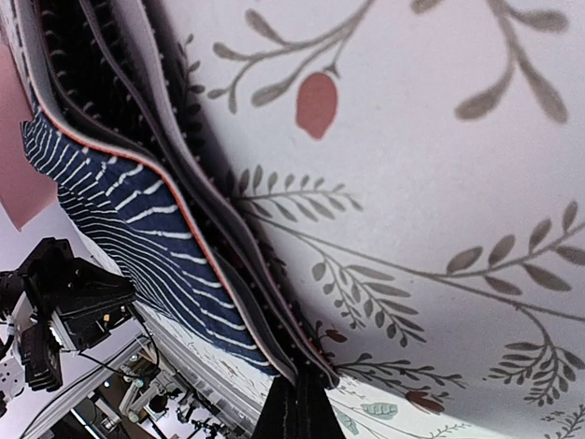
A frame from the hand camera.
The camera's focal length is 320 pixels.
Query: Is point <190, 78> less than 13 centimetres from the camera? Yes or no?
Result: yes
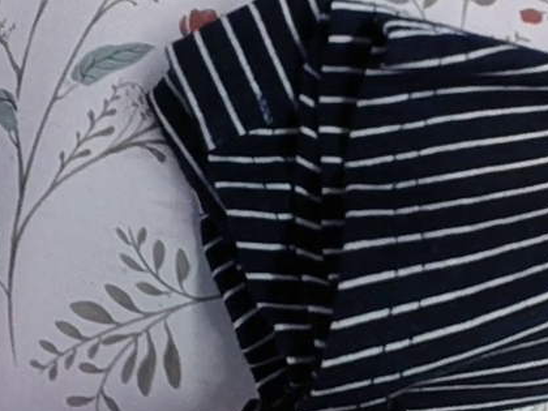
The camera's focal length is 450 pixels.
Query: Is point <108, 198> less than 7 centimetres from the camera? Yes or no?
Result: no
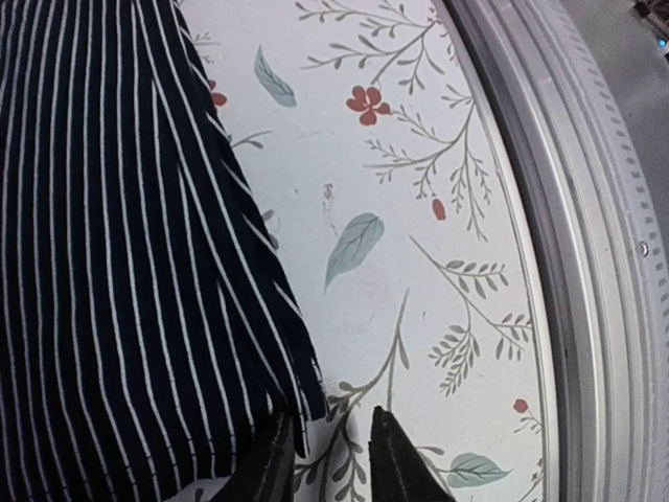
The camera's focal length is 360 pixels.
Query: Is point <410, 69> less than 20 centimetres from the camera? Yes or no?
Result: yes
